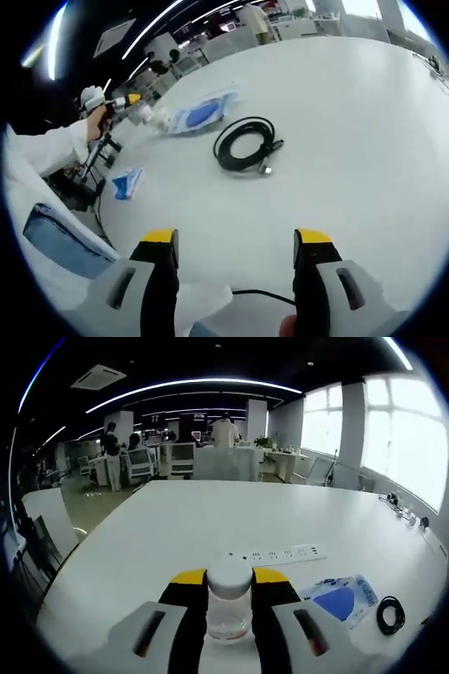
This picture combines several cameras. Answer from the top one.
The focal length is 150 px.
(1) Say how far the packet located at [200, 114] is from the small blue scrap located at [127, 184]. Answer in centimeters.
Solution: The 3D distance between the packet located at [200, 114] and the small blue scrap located at [127, 184] comes to 28.4 centimeters.
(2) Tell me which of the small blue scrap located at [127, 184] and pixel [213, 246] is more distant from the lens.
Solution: For the small blue scrap located at [127, 184] versus pixel [213, 246], the deeper object is the small blue scrap located at [127, 184].
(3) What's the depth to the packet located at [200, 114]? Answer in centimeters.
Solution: The range from the camera to the packet located at [200, 114] is 36.7 centimeters.
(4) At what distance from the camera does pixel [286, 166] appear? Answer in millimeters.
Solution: Measured from the camera, pixel [286, 166] is 196 millimeters away.
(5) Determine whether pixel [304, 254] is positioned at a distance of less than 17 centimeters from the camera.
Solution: Yes.
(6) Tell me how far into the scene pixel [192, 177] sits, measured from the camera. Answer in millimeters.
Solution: From the lens, pixel [192, 177] is about 269 millimeters away.
